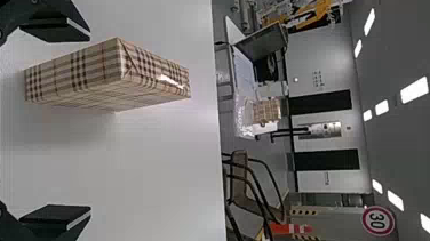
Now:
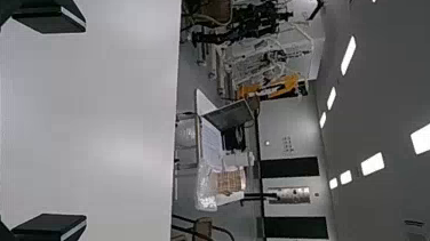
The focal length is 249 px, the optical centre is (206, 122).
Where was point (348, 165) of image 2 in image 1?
[385, 94]
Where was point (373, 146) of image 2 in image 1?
[414, 70]
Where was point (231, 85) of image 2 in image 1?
[255, 18]
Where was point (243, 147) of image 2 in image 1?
[275, 78]
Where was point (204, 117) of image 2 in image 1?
[235, 46]
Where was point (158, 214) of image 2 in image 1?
[208, 129]
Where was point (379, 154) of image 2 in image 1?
[423, 79]
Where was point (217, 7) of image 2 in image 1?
out of view
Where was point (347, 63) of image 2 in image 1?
out of view
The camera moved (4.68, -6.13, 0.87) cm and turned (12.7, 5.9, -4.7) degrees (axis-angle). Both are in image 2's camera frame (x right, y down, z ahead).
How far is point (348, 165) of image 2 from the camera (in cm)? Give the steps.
In image 1: (385, 94)
Lens distortion: small
With the camera's turn undone = (385, 94) rotated by (-12.7, -5.9, 4.7) degrees = (349, 162)
Parallax in y = 162 - 165 = -3 px, too small to triangulate
Depth ~ 660.9 cm
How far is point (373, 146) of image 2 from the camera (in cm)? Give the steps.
In image 1: (414, 70)
Lens distortion: small
With the camera's turn undone = (414, 70) rotated by (-12.7, -5.9, 4.7) degrees = (372, 142)
Parallax in y = 142 - 146 = -4 px, too small to triangulate
Depth ~ 470.6 cm
